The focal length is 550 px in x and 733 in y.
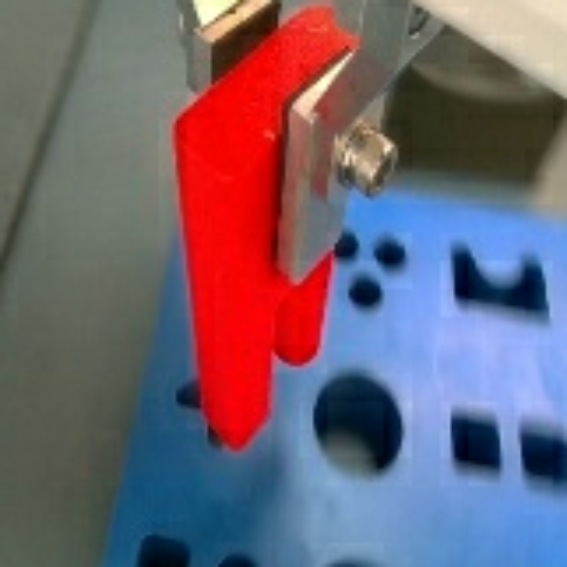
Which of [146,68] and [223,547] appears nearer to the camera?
[223,547]

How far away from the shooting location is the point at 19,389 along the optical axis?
31.5 cm

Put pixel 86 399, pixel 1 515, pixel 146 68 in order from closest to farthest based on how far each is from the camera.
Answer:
pixel 1 515
pixel 86 399
pixel 146 68

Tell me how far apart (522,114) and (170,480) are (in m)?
0.293

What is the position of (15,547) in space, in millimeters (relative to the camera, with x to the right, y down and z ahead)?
(-141, 105, 273)

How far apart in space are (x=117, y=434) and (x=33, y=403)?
0.177 feet

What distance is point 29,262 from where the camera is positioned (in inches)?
14.03

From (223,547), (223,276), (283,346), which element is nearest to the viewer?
(223,276)

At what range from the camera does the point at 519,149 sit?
404 millimetres

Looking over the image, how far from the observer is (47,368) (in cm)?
32.2

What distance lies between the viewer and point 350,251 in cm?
32.8

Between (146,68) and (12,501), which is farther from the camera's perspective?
(146,68)

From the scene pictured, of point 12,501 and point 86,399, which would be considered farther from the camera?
point 86,399

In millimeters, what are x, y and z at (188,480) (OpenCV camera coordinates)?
(-44, 68, 249)

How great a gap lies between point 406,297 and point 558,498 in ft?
0.332

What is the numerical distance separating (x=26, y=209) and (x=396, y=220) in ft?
0.823

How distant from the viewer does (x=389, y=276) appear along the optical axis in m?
0.312

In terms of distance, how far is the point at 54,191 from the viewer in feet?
1.265

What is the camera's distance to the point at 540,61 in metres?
0.071

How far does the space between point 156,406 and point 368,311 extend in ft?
0.417

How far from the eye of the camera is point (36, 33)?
0.423 metres

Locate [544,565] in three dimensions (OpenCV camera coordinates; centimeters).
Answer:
(11.3, 9.3, 24.6)

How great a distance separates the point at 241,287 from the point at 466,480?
169mm
